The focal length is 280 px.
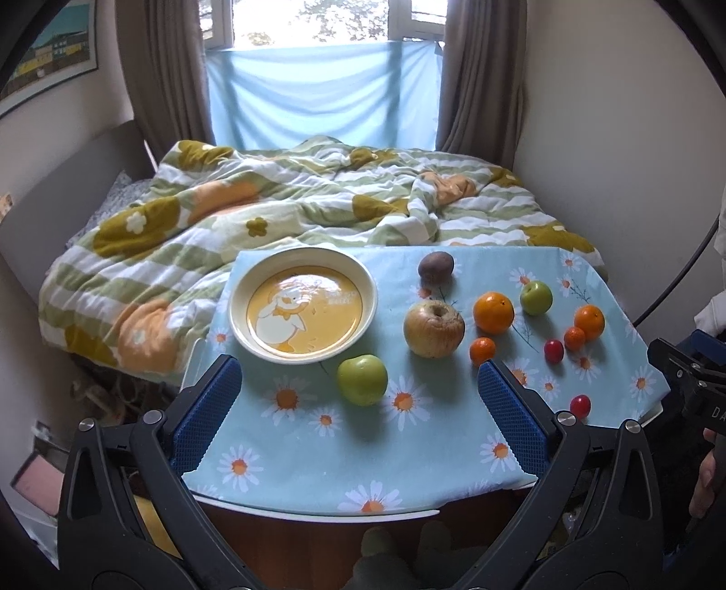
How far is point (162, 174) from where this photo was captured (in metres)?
0.862

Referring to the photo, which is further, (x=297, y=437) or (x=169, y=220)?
(x=169, y=220)

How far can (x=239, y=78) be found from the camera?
3.792ft

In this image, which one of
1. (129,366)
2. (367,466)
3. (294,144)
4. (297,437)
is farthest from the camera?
(294,144)

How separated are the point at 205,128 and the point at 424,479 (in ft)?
5.502

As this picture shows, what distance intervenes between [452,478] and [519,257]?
0.411 m

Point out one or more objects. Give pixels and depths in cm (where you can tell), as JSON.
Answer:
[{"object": "kiwi", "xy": [436, 267], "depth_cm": 40.7}, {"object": "striped flowered quilt", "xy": [272, 200]}, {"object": "green apple", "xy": [362, 379], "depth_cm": 26.9}, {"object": "cream plate", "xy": [238, 291], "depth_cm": 37.1}, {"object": "wrinkled apple", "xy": [434, 329], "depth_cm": 29.5}]

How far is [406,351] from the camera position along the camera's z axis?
0.344 m

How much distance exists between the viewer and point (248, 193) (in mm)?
891

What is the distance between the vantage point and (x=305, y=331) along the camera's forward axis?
0.356 metres

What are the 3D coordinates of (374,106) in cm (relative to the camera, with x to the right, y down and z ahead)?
(7.5, -97.0, 137.5)

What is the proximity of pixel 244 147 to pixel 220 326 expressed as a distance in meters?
1.477

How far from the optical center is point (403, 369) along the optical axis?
326mm

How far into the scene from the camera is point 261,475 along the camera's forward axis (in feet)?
0.739

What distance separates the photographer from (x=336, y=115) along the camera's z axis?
139.1 centimetres

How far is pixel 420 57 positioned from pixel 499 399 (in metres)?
1.677

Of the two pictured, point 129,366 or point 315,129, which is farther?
point 315,129

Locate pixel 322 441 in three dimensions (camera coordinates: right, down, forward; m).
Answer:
(-0.041, 0.175, 0.261)
